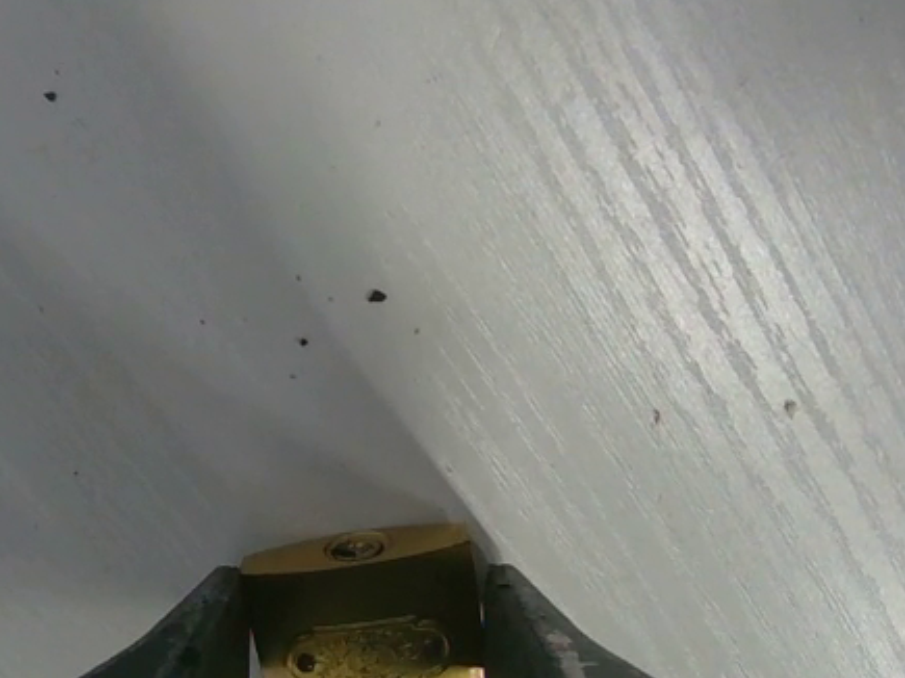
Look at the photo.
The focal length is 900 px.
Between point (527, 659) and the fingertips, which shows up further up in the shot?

the fingertips

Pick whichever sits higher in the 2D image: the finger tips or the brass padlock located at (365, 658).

the finger tips

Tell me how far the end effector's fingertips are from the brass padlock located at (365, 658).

14mm

